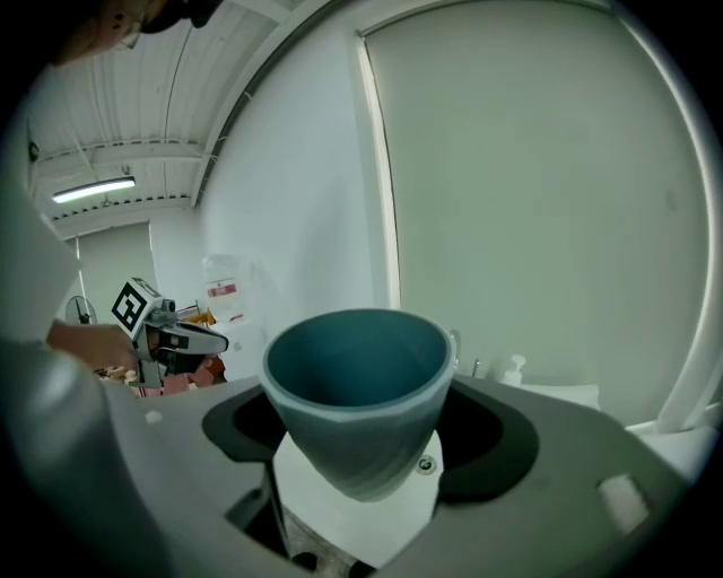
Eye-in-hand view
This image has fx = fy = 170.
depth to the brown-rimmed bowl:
brown-rimmed bowl not found
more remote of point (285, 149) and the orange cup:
not in frame
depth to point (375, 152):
0.554 m
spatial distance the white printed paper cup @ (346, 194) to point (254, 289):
no white printed paper cup in view
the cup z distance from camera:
0.101 m
